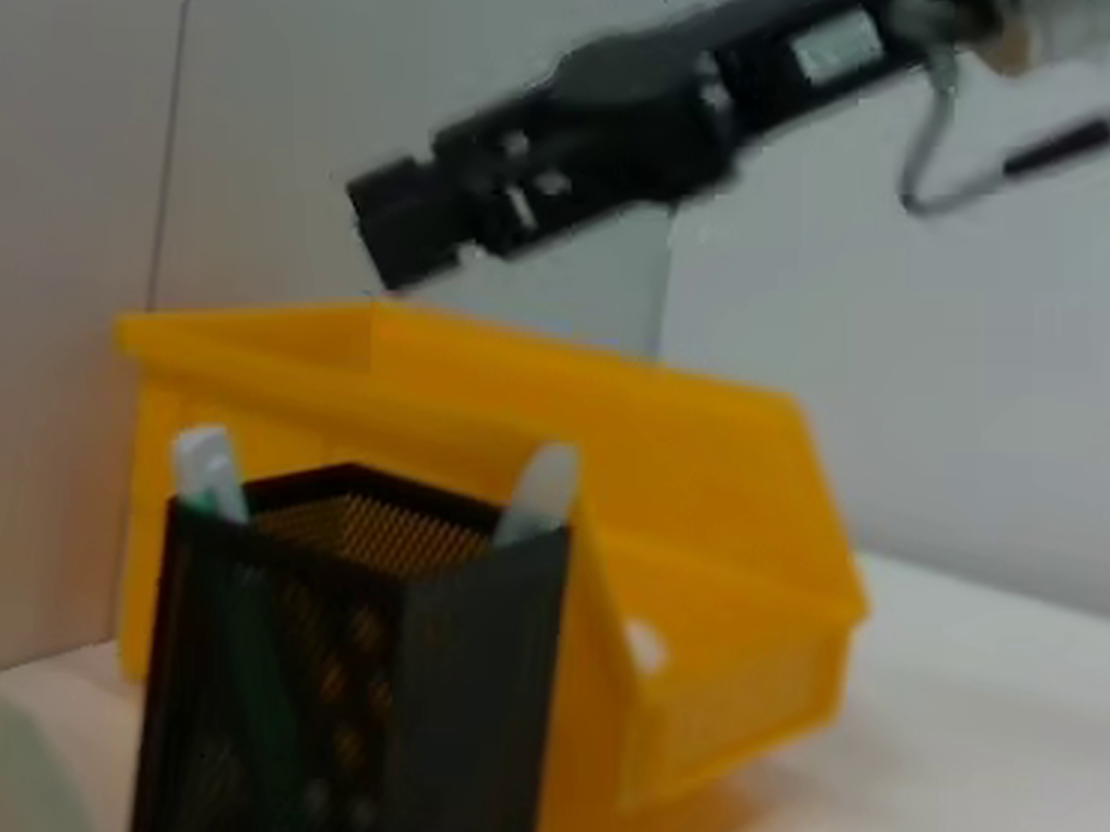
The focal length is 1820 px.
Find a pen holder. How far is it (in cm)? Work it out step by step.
Location: (351, 662)
Edge pixels: (152, 654), (547, 701)
Size in the image = √((547 - 152)² + (701 - 654)²) = 398 px
Actual size ≈ 9.5 cm
Depth = focal length × actual size / size in the image = 1820 × 9.5 / 398 = 43.4 cm
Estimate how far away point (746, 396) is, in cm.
60.6
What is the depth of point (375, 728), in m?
0.393
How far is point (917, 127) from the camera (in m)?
0.915
